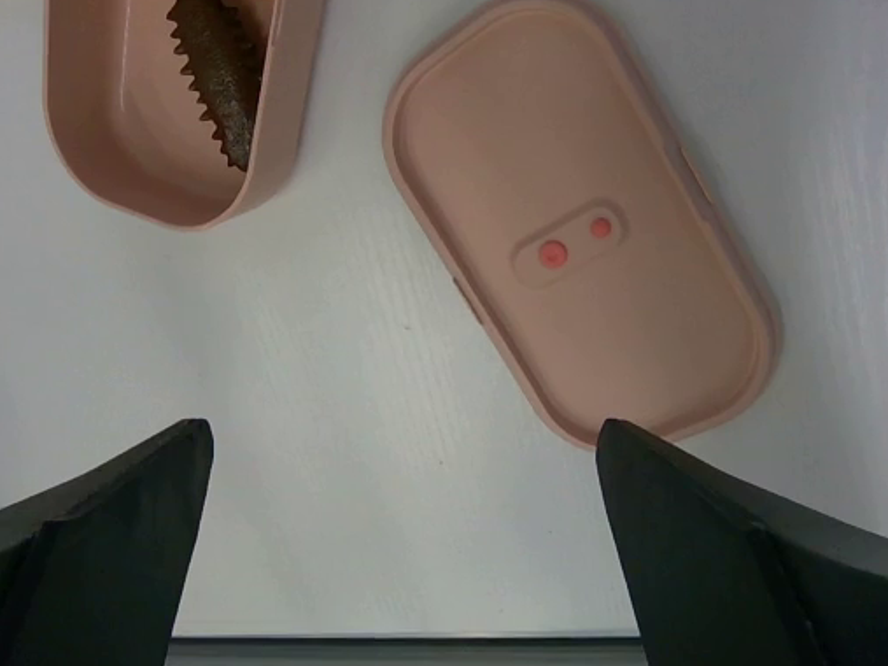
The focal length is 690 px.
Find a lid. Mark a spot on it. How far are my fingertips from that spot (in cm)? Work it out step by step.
Where the fingertips would meet: pixel (401, 431), depth: about 14.9 cm
Lid: pixel (536, 160), depth: about 26.5 cm
Ahead = object depth - fingertip depth = 26.5 - 14.9 = 11.6 cm
Right of the fingertips: about 5.1 cm
Down from the fingertips: about -9.0 cm
Distance = sqrt(ahead^2 + right^2 + down^2) = sqrt(11.6^2 + 5.1^2 + (-9.0)^2) = 15.5 cm
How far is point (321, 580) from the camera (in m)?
0.385
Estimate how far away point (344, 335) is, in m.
0.324
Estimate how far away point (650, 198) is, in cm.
25.6
